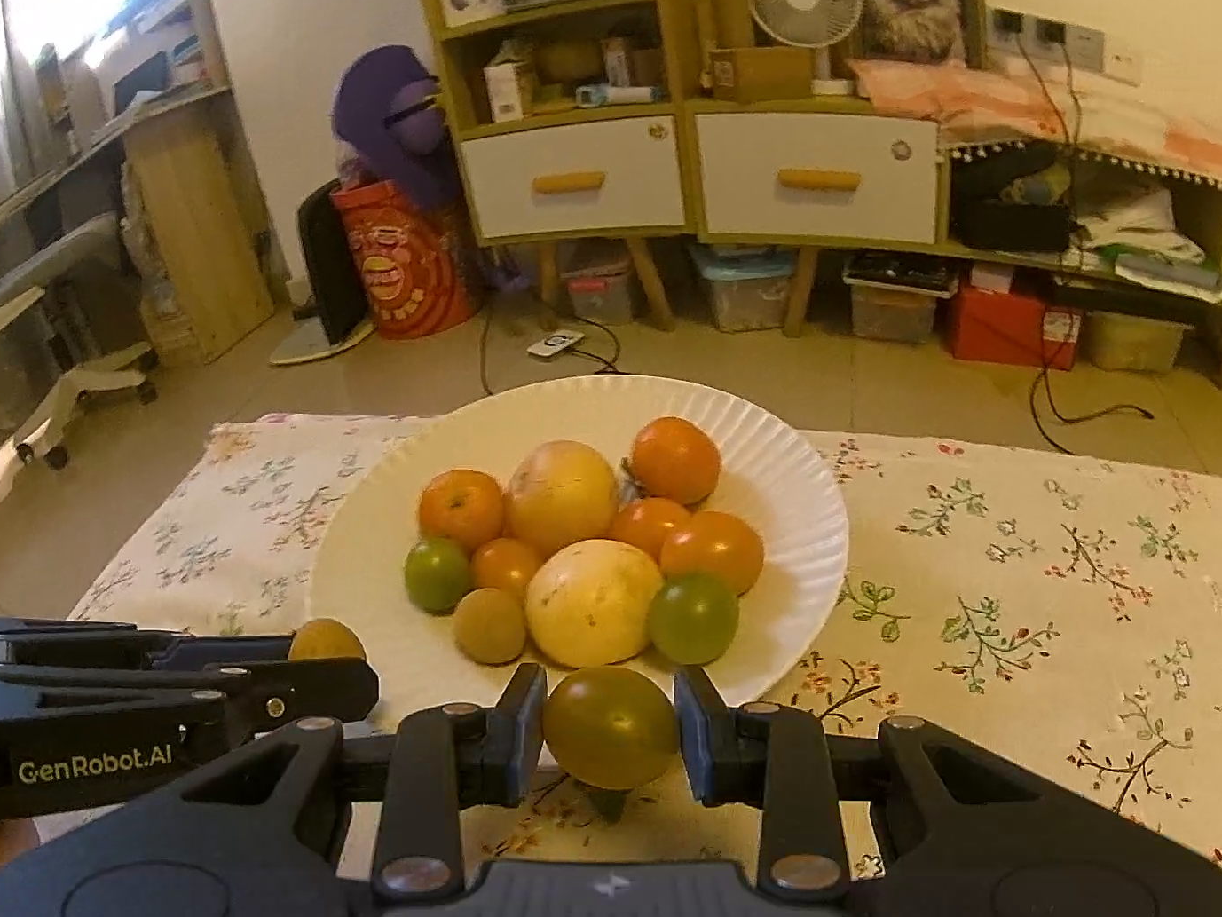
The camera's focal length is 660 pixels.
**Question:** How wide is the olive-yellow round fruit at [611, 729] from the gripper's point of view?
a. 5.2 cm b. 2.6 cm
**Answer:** b

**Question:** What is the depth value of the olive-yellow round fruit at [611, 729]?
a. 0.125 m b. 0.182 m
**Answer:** a

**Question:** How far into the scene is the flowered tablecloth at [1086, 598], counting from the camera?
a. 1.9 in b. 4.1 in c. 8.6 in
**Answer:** c

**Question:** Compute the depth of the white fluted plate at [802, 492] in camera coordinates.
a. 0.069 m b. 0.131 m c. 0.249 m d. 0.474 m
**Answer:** c

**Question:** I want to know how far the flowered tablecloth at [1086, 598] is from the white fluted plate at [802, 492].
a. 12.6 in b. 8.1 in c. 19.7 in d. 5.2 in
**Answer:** d

